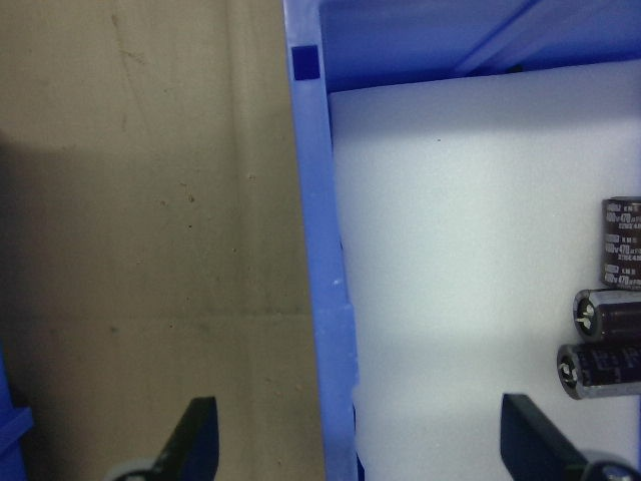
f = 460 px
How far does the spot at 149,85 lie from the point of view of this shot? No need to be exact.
It's 28 centimeters away.
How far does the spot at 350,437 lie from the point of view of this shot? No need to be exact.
It's 16 centimeters away.
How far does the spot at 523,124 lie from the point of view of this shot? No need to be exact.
It's 27 centimeters away.
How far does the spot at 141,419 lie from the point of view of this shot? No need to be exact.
It's 31 centimeters away.
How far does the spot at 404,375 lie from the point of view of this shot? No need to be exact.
It's 29 centimeters away.
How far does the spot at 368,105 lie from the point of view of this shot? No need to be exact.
It's 27 centimeters away.
